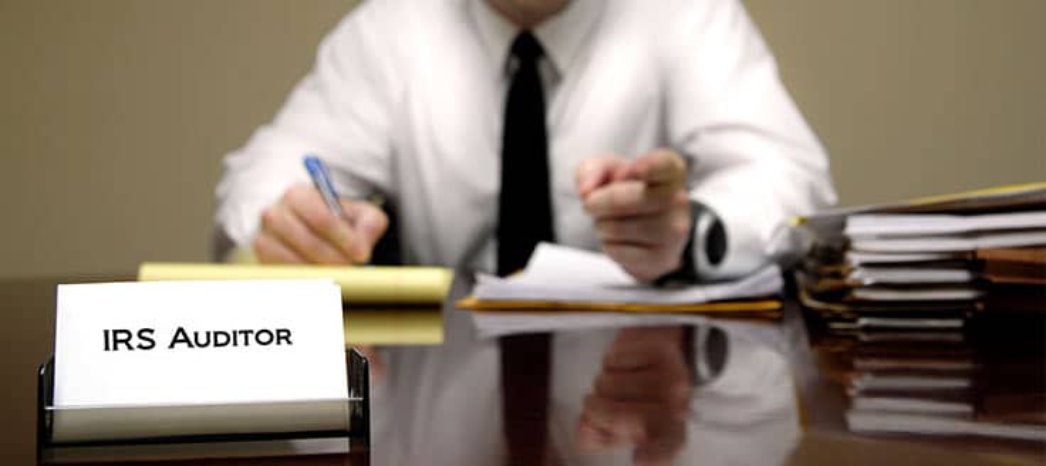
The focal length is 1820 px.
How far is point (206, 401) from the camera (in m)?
0.800
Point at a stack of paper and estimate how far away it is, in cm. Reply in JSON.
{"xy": [606, 294], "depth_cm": 123.7}
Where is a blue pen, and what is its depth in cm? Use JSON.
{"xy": [324, 183], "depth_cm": 139.8}
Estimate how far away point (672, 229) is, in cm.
131.6
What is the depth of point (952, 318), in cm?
110.3
